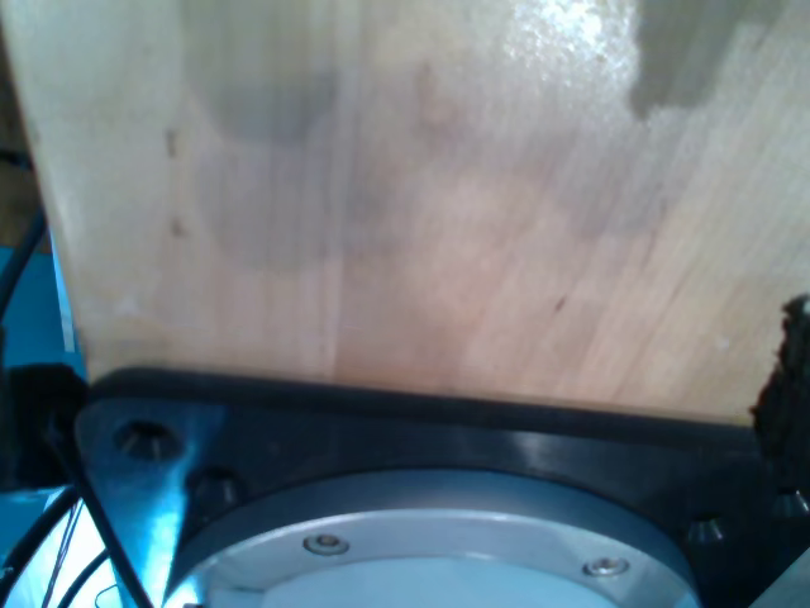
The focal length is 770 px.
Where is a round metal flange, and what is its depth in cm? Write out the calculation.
Position in the image: (425, 538)
Opposite edges: (195, 538), (667, 538)
Size in the image = 667 − 195 = 472 px
Actual size ≈ 9.1 cm
Depth = focal length × actual size ÷ size in the image = 770 × 9.1 ÷ 472 = 14.8 cm
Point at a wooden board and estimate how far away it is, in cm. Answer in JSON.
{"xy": [513, 199], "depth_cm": 10.7}
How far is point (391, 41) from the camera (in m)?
0.091
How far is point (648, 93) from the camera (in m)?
0.095
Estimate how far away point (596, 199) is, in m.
0.106
